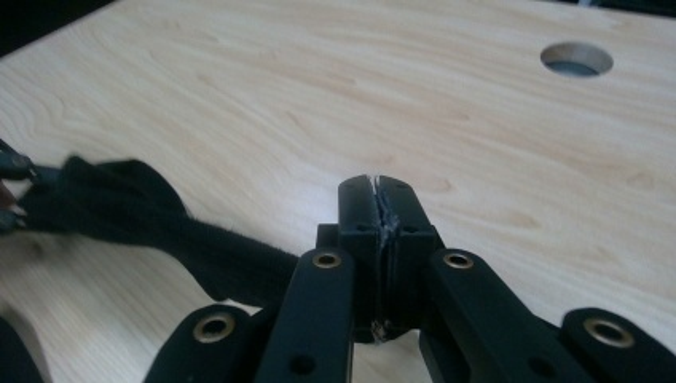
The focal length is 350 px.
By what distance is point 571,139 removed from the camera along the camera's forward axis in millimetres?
222

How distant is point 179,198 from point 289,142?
3.33 inches

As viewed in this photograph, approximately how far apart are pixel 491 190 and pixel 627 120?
0.362 feet

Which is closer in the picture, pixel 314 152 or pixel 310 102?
pixel 314 152

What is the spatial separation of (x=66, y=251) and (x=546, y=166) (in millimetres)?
308

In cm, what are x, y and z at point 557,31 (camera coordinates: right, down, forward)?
(19.0, -13.8, 29.7)

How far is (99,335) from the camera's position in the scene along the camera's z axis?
0.601 feet

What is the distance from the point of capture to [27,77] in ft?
1.234

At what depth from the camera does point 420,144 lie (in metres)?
0.237

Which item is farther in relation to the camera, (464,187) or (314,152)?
(314,152)

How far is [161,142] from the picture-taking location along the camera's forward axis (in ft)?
0.904

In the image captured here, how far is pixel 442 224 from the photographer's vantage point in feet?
0.647

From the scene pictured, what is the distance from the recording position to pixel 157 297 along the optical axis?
0.192m

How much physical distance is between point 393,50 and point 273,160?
0.515 ft

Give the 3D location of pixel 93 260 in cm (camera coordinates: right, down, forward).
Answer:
(-15.2, 4.3, 21.4)

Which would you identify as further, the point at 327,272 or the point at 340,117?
the point at 340,117

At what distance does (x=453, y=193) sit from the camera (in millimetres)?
209
